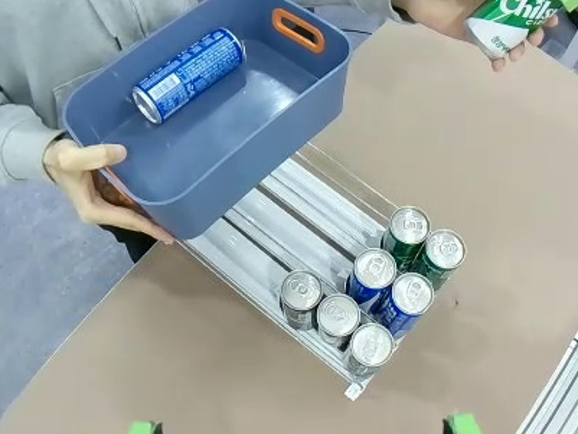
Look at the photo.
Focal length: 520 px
Input: Which is closest to the camera between pixel (388, 71) and the blue can at pixel (189, 56)?
Output: the blue can at pixel (189, 56)
Input: Which is closest to the camera between pixel (48, 325) and pixel (362, 325)?
Output: pixel (362, 325)
Input: Which is closest to the camera between pixel (362, 15) and pixel (206, 155)?
Output: pixel (206, 155)
Input: Pixel (206, 55) is how far from the camera?
Output: about 58.3 centimetres
Input: How far away from the viewer does pixel (283, 313) sit?
Output: about 65.6 centimetres
